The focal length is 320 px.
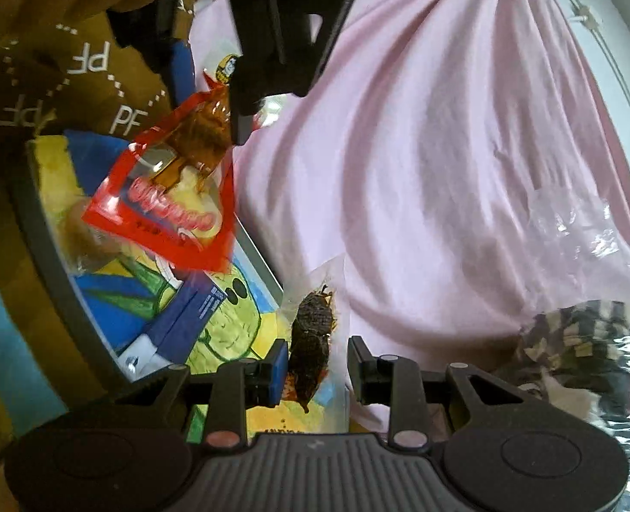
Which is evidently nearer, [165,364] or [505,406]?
[505,406]

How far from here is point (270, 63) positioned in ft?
0.365

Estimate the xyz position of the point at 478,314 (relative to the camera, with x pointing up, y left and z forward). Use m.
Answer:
(-0.093, -0.269, 0.472)

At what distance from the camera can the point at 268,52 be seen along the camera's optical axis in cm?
10.7

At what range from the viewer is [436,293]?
45.5cm

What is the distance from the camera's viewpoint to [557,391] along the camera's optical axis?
11.25 inches

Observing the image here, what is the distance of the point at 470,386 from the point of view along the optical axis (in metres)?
0.074

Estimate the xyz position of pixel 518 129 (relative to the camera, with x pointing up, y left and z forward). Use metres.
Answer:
(0.232, -0.365, 0.459)

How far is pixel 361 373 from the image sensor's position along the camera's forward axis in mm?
100

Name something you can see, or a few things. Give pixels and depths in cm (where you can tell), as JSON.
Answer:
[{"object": "pink cloth", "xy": [444, 164], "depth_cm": 44.0}, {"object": "brown cloth", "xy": [78, 78], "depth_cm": 15.5}, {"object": "red packet", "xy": [173, 199]}]

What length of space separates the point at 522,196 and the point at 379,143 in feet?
0.941

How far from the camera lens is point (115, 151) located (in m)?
0.216

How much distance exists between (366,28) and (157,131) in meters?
0.421

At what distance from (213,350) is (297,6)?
0.821 ft

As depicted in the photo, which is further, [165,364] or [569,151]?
[569,151]

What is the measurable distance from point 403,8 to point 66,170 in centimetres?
54.5

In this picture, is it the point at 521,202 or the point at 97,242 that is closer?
the point at 97,242

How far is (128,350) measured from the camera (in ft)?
0.528
